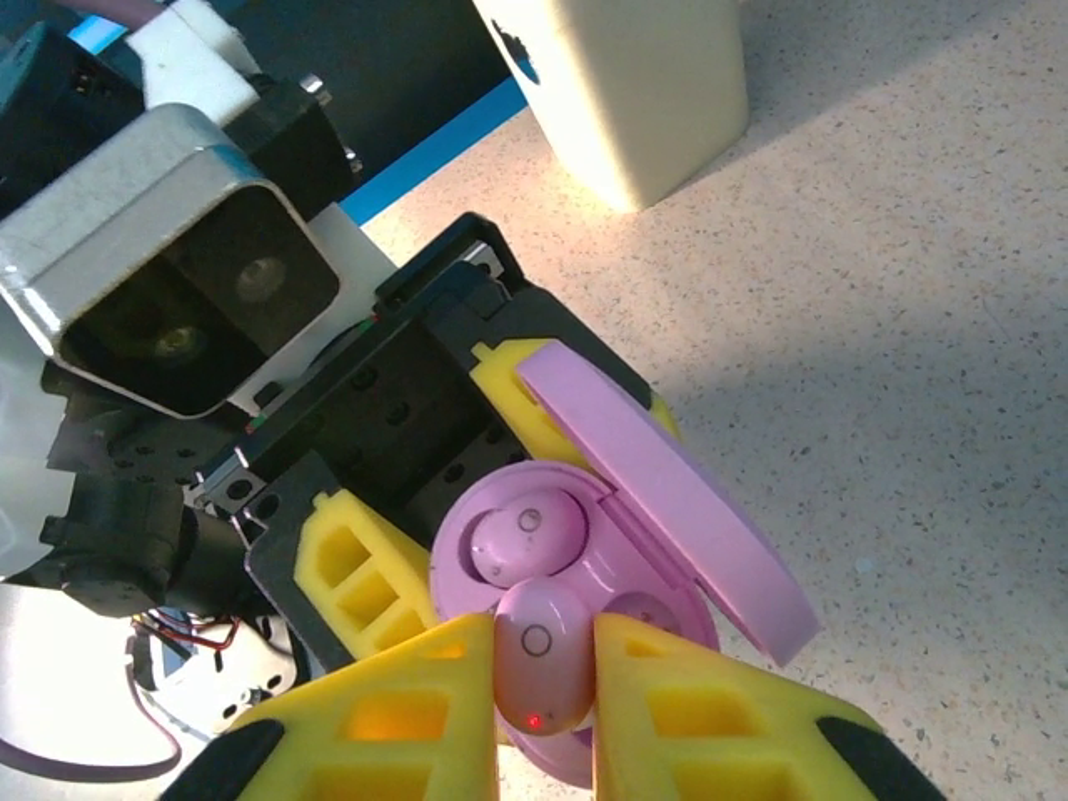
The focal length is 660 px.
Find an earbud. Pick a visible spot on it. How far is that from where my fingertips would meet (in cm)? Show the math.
Where the fingertips would meet: pixel (546, 649), depth ~ 9.3 cm
Earbud: pixel (528, 538), depth ~ 11.4 cm
Forward = object depth - fingertip depth = 11.4 - 9.3 = 2.1 cm
Right of the fingertips ~ -0.3 cm
Down from the fingertips ~ -1.2 cm
Total distance = sqrt(forward**2 + right**2 + down**2) = sqrt(2.1**2 + (-0.3)**2 + (-1.2)**2) = 2.4 cm
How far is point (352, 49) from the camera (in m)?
0.545
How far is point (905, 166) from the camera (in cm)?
39.6
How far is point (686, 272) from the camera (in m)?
0.425
